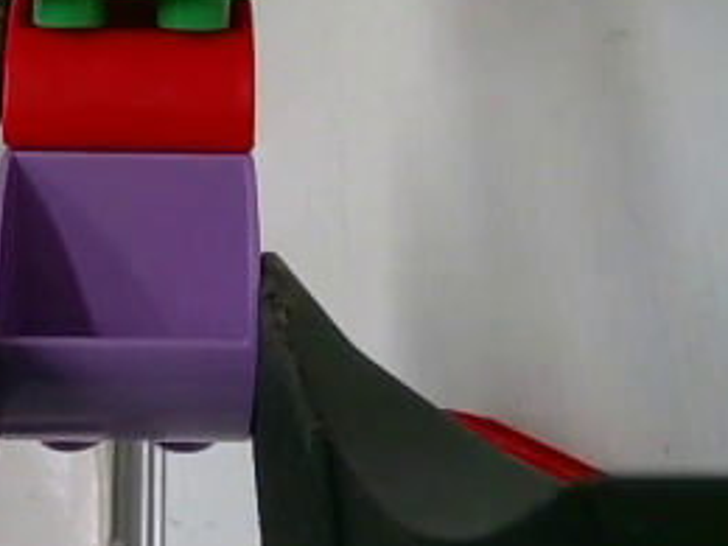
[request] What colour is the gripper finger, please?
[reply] The gripper finger is dark grey or black.
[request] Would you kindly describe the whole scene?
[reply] A dark gripper finger reaches up from the bottom of the photo, its tip beside a hollow purple toy brick on the left. A red piece and some green parts are above the brick, and another red object is partly hidden behind the gripper. The background is a pale, whitish surface with faint shadows.
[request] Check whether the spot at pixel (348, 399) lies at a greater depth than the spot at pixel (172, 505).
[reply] No.
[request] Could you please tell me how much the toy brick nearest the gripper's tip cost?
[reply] I'm sorry, but I can't tell what it cost from the photo.
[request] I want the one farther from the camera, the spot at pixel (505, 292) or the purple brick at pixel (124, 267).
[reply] The spot at pixel (505, 292) is further.
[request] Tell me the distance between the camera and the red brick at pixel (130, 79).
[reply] It's about 0.133 m away.
